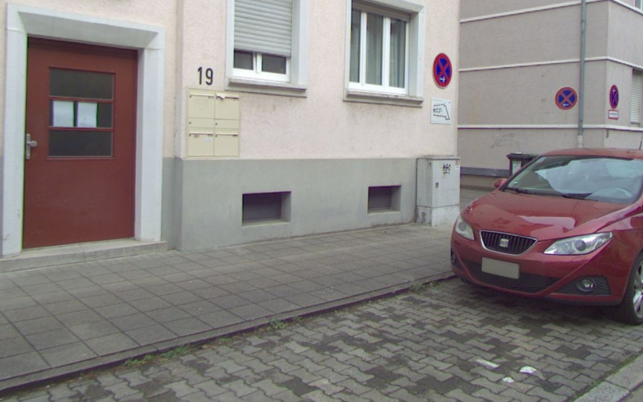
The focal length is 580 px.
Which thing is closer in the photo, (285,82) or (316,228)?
(285,82)

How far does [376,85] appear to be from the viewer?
9202 mm

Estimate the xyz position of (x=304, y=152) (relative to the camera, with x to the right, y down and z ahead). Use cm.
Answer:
(-23, -65, 795)

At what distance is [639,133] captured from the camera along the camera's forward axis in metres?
15.7

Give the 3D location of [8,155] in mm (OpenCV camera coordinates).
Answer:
(-3038, -421, 5397)

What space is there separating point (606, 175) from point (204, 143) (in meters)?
5.07

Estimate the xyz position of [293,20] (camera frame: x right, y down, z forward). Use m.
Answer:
(-0.39, -2.41, 7.79)

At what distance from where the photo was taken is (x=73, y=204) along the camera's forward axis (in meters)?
6.12

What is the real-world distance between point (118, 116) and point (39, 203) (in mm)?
1243

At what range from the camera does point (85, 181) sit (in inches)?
244

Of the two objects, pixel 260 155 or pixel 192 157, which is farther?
pixel 260 155

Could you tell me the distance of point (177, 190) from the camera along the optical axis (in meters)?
6.70

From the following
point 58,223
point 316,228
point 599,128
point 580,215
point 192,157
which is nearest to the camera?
point 580,215

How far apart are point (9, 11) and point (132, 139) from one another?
1832mm

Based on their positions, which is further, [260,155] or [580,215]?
[260,155]

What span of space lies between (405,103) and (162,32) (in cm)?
440

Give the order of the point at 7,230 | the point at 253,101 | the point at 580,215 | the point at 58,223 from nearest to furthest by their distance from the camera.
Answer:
the point at 580,215 < the point at 7,230 < the point at 58,223 < the point at 253,101

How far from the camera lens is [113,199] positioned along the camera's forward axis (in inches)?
253

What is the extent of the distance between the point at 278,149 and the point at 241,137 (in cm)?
62

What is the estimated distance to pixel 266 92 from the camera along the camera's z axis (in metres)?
7.41

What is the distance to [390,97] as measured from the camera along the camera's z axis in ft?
29.8

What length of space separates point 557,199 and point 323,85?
379cm

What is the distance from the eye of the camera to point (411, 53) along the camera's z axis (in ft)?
31.7
